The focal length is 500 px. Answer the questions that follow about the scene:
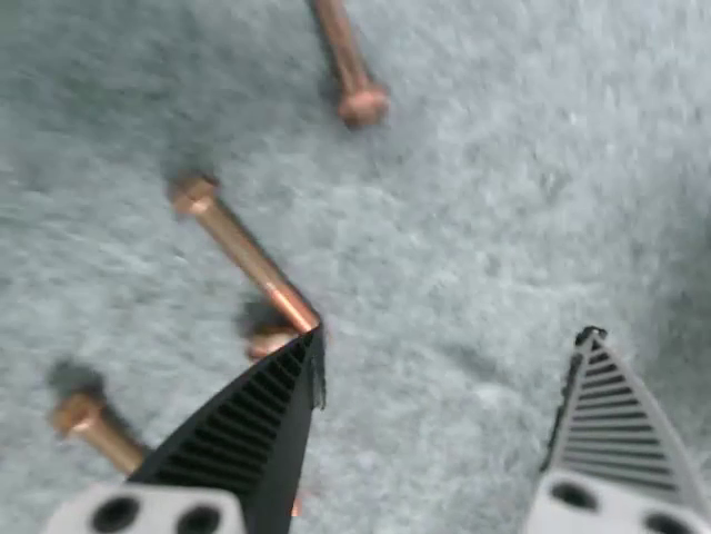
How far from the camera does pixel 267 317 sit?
181mm

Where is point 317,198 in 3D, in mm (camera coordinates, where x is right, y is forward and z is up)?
(-14, 178, 23)

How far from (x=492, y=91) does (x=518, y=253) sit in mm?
59

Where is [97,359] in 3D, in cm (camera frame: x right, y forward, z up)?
(-9.2, 17.8, -3.4)

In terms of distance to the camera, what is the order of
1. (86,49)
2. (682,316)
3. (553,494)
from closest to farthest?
(553,494) < (86,49) < (682,316)

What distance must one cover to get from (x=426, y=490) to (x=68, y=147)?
0.178 meters

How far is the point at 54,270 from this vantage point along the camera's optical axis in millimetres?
173

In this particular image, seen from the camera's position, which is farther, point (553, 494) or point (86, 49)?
point (86, 49)

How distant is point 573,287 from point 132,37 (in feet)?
0.585

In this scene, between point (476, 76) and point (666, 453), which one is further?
point (476, 76)

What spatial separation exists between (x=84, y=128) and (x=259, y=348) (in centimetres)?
9.4

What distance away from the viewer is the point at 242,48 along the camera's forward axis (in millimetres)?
170

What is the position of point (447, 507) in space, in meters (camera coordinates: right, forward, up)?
(0.035, 0.197, -0.095)

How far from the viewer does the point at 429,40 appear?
17.5cm

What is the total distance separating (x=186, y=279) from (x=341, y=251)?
5.6 centimetres

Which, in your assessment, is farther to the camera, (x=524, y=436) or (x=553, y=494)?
(x=524, y=436)

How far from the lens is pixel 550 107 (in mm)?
181

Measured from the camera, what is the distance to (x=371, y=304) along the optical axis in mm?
184

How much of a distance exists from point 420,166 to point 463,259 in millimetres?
38

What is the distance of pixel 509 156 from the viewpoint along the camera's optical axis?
0.182 m

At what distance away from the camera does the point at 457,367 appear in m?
0.190

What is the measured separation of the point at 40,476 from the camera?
182 millimetres

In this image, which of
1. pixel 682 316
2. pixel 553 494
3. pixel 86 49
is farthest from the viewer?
pixel 682 316
